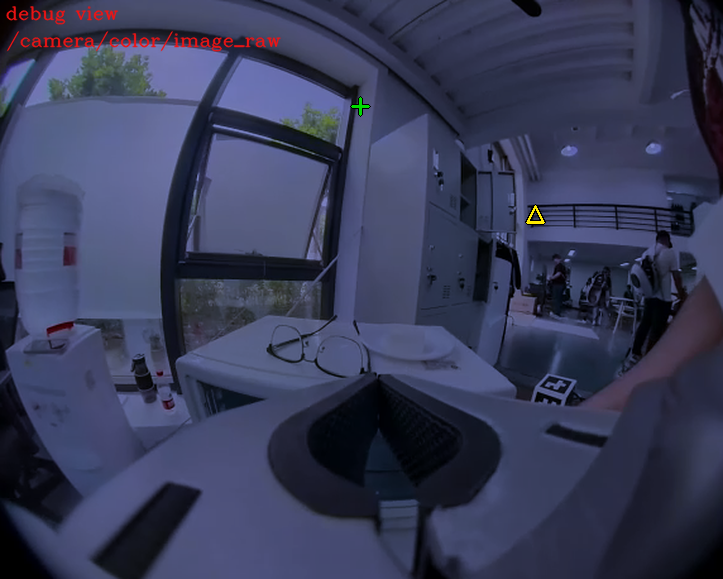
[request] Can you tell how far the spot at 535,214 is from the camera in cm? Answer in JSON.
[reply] {"value_cm": 426.6}
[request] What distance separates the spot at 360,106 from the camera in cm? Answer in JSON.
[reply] {"value_cm": 103.4}
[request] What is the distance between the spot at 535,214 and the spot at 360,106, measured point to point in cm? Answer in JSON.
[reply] {"value_cm": 630.4}
